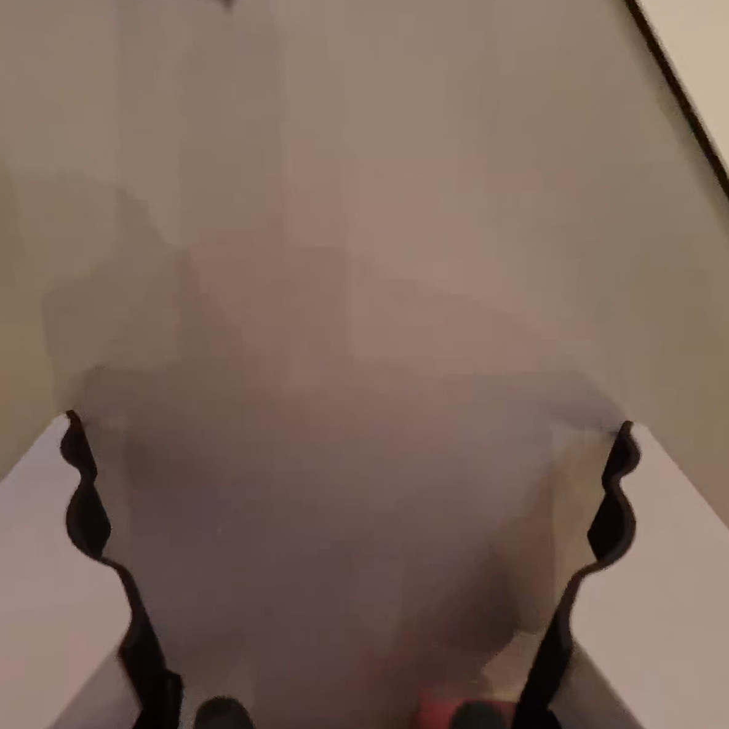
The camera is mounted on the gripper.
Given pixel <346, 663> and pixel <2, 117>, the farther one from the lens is pixel <2, 117>.
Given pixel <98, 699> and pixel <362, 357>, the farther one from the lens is pixel <362, 357>.
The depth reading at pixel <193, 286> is 15.1 centimetres.
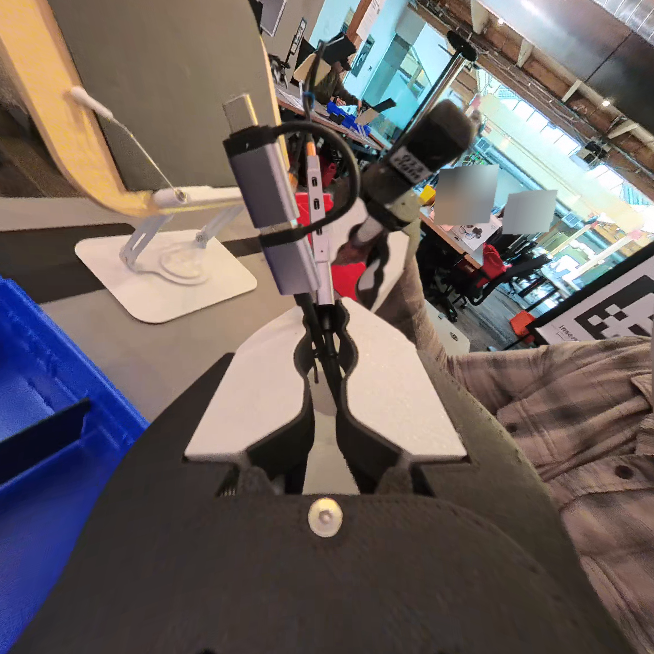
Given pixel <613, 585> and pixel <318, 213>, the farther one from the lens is pixel <613, 585>.
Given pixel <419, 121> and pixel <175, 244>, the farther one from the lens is pixel <175, 244>.
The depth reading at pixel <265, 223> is 9.1 centimetres.
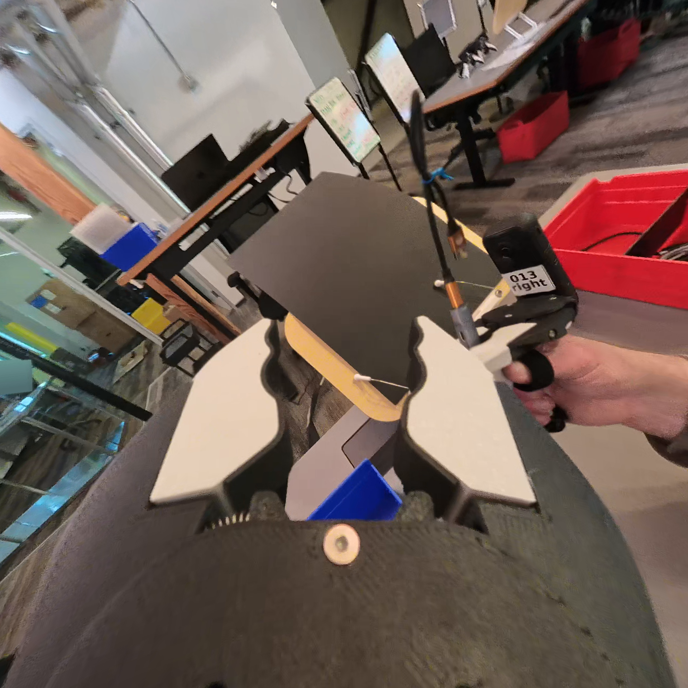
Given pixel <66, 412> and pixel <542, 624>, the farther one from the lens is pixel <66, 412>.
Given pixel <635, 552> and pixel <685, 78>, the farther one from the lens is pixel <685, 78>.
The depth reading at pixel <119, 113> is 301.4 centimetres.
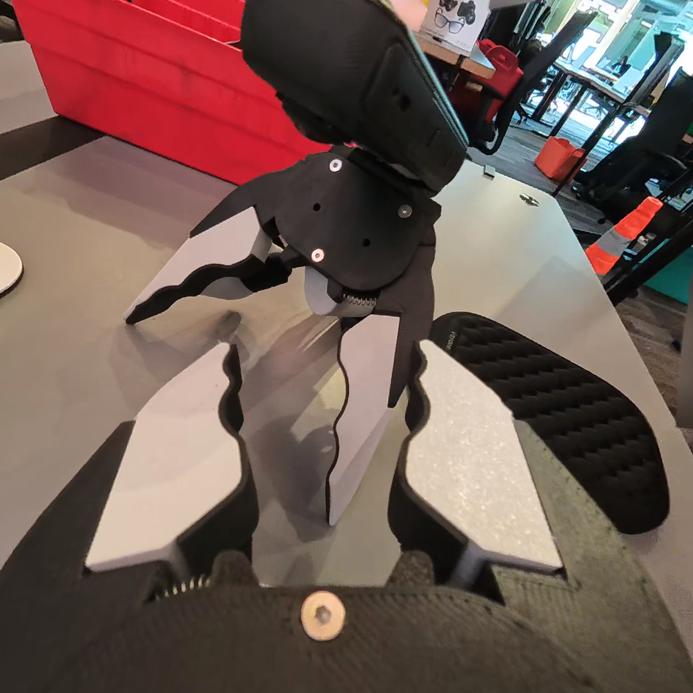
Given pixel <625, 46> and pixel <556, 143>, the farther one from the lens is pixel <625, 46>.
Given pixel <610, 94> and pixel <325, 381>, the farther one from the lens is pixel <610, 94>.
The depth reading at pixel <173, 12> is 42.3 centimetres.
